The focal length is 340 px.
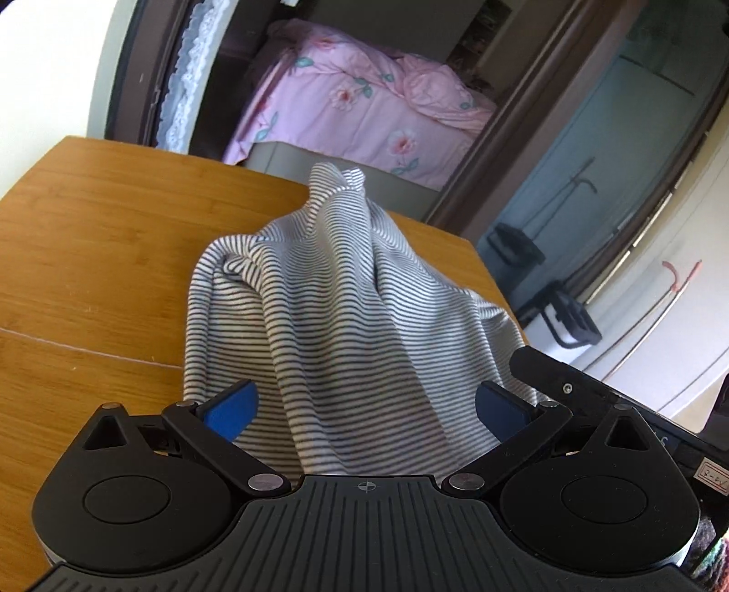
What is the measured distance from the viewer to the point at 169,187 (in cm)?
28.1

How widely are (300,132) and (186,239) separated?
999 millimetres

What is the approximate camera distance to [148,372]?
0.166 metres

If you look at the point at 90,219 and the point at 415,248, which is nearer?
the point at 90,219

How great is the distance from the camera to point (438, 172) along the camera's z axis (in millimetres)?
1374

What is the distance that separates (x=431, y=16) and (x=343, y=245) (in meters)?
3.496

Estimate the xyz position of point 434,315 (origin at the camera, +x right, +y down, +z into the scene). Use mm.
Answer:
(61, 13, 298)

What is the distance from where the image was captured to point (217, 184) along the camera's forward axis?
32.0 centimetres

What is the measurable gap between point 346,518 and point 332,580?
0.046ft

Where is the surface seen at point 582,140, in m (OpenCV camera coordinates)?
(0.990, -0.732, 1.195)

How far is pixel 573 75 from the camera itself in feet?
1.740

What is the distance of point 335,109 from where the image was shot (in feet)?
3.431

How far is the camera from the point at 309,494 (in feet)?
0.185

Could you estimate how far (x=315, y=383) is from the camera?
0.576 feet

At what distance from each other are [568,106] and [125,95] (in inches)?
35.03

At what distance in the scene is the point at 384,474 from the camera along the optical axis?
0.161 m

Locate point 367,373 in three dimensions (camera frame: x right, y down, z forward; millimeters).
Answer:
(1, 41, 188)

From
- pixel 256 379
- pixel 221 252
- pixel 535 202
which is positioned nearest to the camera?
pixel 256 379

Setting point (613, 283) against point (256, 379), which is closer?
point (256, 379)

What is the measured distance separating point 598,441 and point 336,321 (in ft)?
0.499

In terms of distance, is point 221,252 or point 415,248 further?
point 415,248

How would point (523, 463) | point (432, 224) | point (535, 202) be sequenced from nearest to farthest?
point (523, 463)
point (432, 224)
point (535, 202)

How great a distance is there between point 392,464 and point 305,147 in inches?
46.74
